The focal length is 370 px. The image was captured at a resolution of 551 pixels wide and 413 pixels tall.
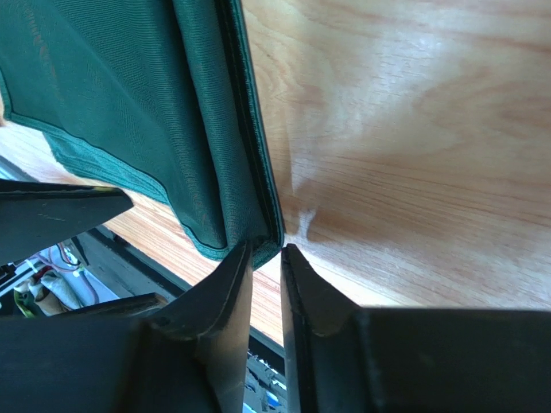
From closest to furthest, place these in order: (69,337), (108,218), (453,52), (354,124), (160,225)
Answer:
(69,337) → (453,52) → (354,124) → (108,218) → (160,225)

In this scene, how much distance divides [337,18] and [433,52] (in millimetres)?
25

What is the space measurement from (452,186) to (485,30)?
3.8 cm

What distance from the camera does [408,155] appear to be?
0.325ft

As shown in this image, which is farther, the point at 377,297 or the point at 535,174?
the point at 377,297

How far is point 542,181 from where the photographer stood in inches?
3.22

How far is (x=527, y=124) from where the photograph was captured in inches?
3.04

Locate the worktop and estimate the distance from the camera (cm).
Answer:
(464,155), 8.9 cm

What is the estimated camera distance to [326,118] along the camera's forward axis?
10.9 centimetres

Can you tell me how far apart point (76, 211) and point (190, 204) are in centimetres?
4.7

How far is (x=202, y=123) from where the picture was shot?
14.1cm

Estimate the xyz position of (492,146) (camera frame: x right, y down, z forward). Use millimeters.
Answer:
(49, -14, 84)

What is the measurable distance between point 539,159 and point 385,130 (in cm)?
3.5

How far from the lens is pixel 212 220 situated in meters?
0.160

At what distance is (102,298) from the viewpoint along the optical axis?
0.541 metres

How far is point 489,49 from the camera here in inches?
2.91

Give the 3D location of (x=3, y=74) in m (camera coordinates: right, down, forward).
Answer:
(-0.195, -0.095, 0.257)

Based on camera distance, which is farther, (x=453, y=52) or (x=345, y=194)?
(x=345, y=194)
